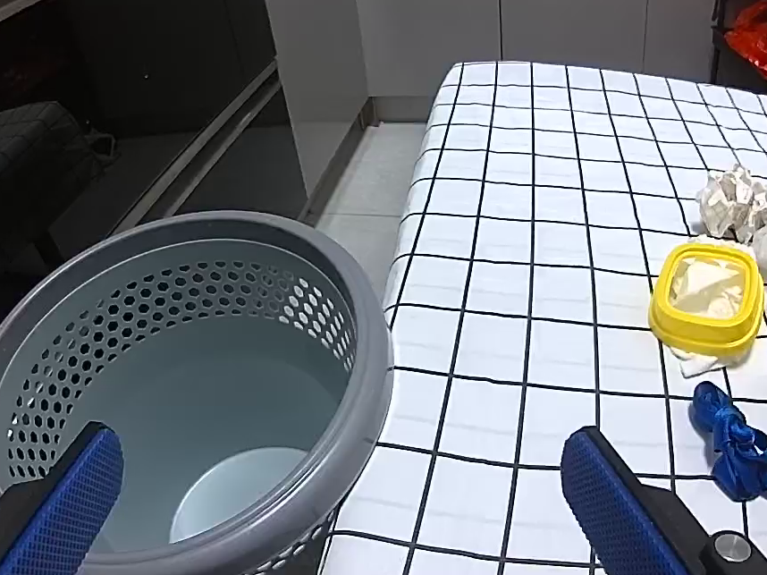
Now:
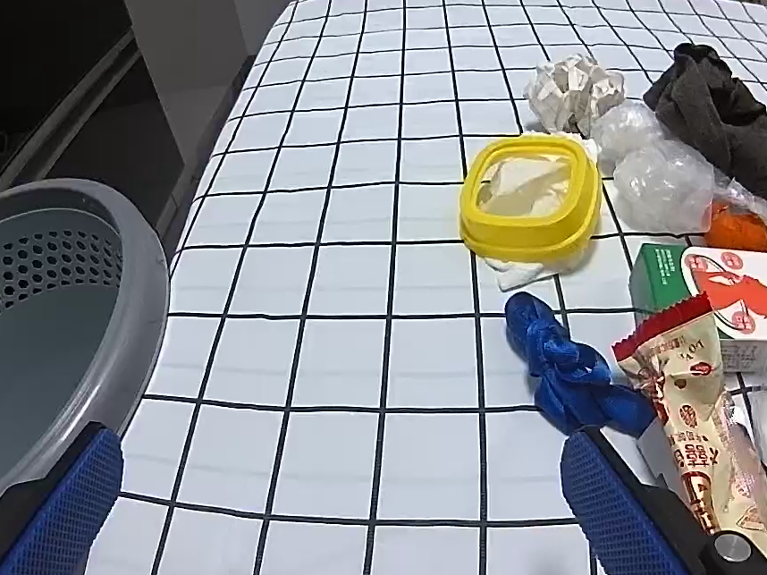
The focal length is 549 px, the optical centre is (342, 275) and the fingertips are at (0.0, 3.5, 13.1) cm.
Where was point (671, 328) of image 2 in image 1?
out of view
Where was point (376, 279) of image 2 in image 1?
[583, 356]
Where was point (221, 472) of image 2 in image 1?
[457, 518]
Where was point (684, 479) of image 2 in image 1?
out of view
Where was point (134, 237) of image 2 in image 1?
[362, 289]
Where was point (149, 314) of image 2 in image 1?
[382, 366]
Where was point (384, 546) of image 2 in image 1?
out of view
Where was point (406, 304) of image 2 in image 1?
[610, 381]
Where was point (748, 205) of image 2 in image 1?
out of view
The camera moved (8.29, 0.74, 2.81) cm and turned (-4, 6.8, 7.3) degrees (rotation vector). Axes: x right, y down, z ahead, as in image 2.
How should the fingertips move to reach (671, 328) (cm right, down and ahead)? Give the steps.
Same point in image 1: out of view, so can't triangulate
Estimated depth ≈ 17.0 cm
Right of the camera ≈ 11.7 cm
Down from the camera ≈ 1.9 cm
From the fingertips = (right, down, depth) - fingertips = (11.7, 1.9, 17.0) - (0.0, 3.5, 13.1) = (11.7, -1.6, 3.9) cm
Would closing now pinch that exact spot? no
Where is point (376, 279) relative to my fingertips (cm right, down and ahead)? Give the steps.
Same point in image 1: (583, 356)
Lens distortion: too large to triangulate
Estimated depth ≈ 25.9 cm
Right of the camera = (x - centre x) · depth / focal length = (376 - 342) · 25.9 / 549 = 1.6 cm
Down from the camera = (y - centre y) · depth / focal length = (279 - 275) · 25.9 / 549 = 0.2 cm
From the fingertips = (right, down, depth) - fingertips = (1.6, 0.2, 25.9) - (0.0, 3.5, 13.1) = (1.6, -3.3, 12.8) cm
Would closing now pinch that exact spot? no
